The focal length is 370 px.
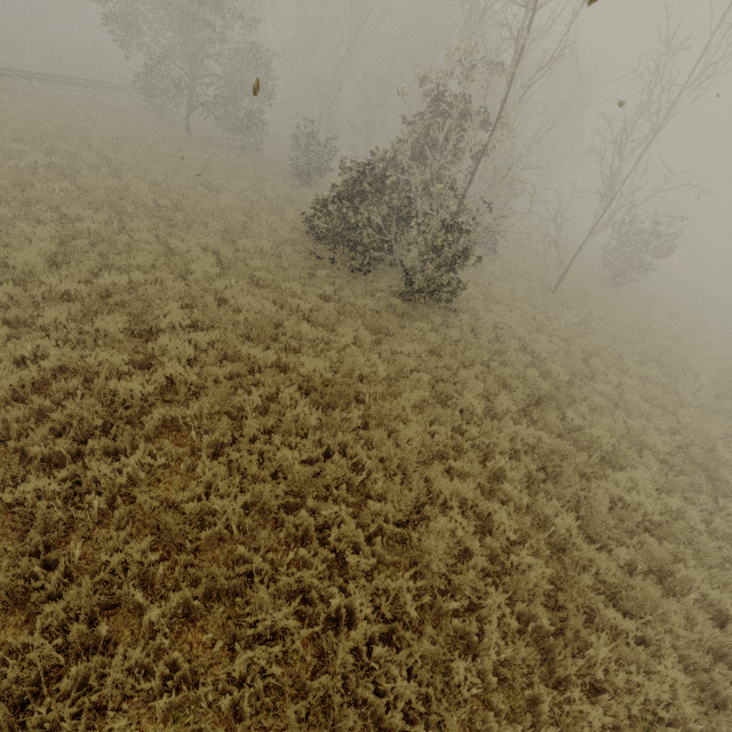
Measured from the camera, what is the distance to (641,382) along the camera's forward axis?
1208 cm

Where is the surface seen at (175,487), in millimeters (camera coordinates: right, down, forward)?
(-2624, 1678, 5043)

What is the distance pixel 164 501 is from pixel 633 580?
6966 millimetres

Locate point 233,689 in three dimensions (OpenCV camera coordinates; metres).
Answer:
(-1.24, 3.05, 3.45)

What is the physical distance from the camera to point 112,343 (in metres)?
6.64

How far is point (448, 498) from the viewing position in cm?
571

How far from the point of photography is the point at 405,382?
27.3 feet

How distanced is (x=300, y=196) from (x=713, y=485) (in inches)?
748

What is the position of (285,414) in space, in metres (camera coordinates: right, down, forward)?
(-1.46, 0.88, 6.64)

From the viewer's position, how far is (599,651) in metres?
4.43

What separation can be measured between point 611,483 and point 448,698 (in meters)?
5.56

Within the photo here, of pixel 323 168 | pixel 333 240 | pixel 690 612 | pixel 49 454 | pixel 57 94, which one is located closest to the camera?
pixel 49 454

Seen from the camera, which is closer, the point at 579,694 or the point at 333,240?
the point at 579,694

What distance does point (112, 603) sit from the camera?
3.91m

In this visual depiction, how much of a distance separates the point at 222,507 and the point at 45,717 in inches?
88.4

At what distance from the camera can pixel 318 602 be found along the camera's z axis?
14.1 ft

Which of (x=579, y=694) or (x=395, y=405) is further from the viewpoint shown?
(x=395, y=405)

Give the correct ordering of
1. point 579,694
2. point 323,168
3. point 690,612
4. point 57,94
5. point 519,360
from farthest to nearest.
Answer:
point 57,94 → point 323,168 → point 519,360 → point 690,612 → point 579,694

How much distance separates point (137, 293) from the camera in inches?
321

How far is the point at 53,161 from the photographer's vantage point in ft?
43.3

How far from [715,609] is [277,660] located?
22.2ft

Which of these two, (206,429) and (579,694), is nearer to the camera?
(579,694)
